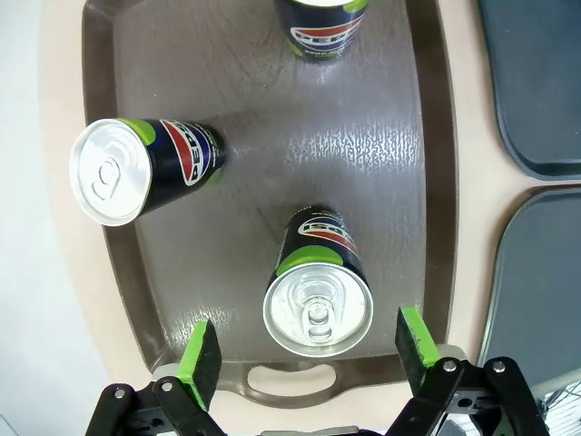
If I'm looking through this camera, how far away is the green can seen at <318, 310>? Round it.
15 centimetres
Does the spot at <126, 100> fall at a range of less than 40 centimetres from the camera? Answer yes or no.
yes
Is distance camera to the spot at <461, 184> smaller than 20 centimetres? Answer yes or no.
no
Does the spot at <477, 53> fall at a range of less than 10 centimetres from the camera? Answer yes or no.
no
